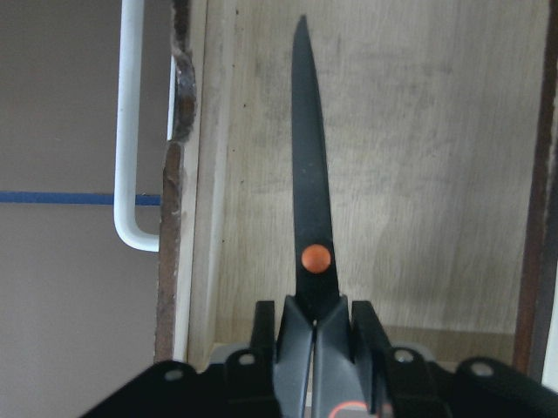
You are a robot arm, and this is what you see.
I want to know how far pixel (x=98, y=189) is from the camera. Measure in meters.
0.361 meters.
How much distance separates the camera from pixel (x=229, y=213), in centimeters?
25.1 centimeters.
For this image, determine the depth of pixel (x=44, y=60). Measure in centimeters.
34.7 centimeters.
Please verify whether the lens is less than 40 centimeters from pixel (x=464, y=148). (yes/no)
Yes.
